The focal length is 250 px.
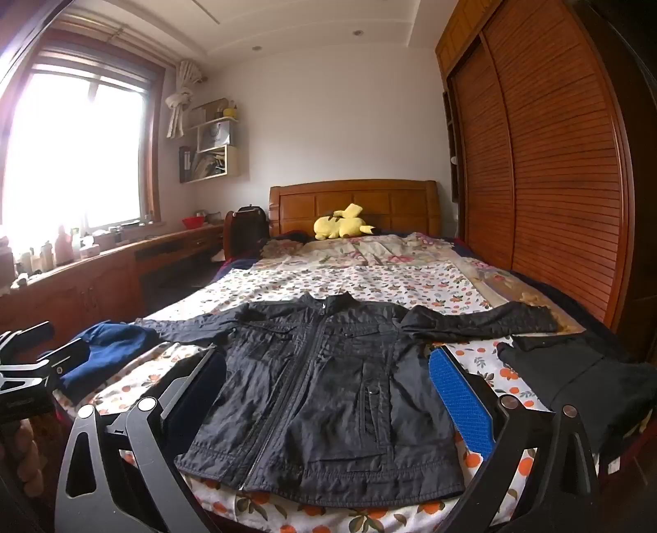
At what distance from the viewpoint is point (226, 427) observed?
314 mm

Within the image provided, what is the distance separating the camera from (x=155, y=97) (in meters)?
1.40

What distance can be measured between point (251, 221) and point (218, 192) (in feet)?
2.89

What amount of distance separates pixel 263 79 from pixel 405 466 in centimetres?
287.5

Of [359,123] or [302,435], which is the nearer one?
[302,435]

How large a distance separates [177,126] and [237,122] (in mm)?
604

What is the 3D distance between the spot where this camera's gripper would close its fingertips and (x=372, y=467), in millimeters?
231

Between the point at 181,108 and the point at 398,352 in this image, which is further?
the point at 181,108

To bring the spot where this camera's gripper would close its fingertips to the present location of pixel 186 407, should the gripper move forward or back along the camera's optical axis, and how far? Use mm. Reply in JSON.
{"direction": "back", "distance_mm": 62}

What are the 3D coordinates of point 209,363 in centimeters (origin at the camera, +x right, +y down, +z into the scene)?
(-4.8, 3.4, 8.9)

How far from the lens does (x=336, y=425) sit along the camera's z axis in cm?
32.1

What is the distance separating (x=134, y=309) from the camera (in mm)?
1125

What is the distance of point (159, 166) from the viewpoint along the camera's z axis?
5.616 feet

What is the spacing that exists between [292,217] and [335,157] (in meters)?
0.67

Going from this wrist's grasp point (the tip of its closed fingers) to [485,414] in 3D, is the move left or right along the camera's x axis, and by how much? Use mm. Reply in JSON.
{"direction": "right", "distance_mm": 48}

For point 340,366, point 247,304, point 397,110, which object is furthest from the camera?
point 397,110

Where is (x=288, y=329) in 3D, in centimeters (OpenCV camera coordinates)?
(-11.0, 13.8, 66.8)

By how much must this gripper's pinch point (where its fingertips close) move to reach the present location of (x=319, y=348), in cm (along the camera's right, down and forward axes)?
(-2.3, 12.5, 44.3)

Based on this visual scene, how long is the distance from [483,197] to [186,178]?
8.210 ft

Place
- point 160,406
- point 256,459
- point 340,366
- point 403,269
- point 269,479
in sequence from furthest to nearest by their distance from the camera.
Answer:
point 403,269
point 340,366
point 256,459
point 269,479
point 160,406

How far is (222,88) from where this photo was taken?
1.93m

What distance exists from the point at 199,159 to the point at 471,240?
2443mm

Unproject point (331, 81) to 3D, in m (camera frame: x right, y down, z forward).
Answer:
(0.020, -1.864, 1.844)

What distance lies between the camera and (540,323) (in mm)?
471

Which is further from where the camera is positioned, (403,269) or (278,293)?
(403,269)

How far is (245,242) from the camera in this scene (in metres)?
1.71

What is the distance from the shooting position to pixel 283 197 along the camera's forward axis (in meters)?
2.15
